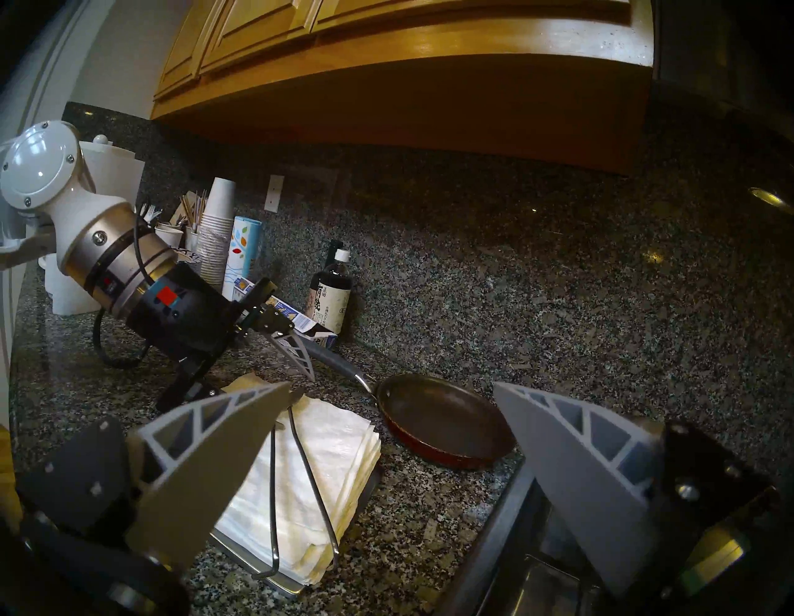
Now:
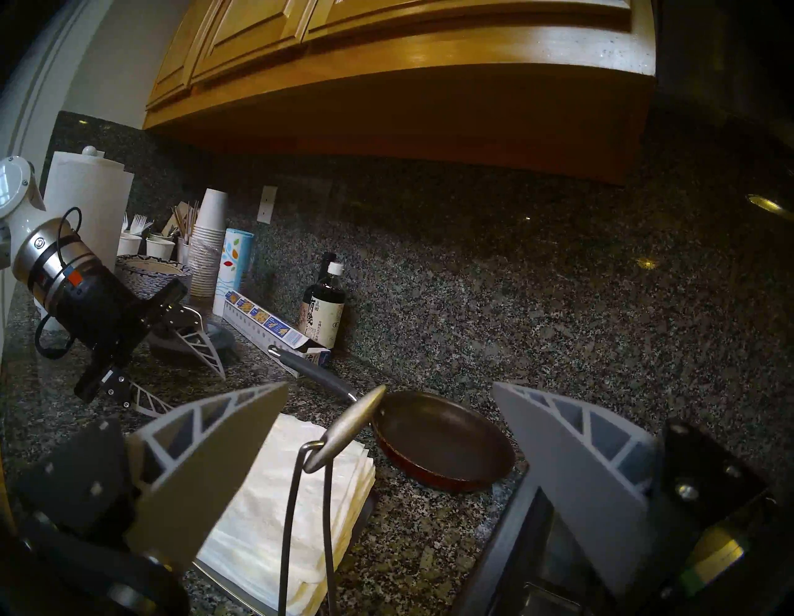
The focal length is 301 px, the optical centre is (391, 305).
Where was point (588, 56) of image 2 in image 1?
[589, 47]
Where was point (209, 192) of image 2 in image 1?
[217, 181]
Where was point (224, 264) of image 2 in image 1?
[232, 251]
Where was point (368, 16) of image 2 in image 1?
[376, 7]
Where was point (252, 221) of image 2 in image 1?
[259, 210]
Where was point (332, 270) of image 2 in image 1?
[338, 257]
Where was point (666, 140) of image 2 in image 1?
[668, 131]
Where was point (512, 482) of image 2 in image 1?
[513, 462]
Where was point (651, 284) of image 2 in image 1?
[652, 272]
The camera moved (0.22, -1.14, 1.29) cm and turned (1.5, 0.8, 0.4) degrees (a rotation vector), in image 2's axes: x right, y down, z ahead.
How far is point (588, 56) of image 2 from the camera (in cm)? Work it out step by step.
Same point in image 1: (589, 47)
Lens distortion: too large to triangulate
Depth ~ 20.4 cm
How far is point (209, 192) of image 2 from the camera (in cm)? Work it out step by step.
Same point in image 1: (217, 181)
Lens distortion: too large to triangulate
Depth ~ 74.7 cm
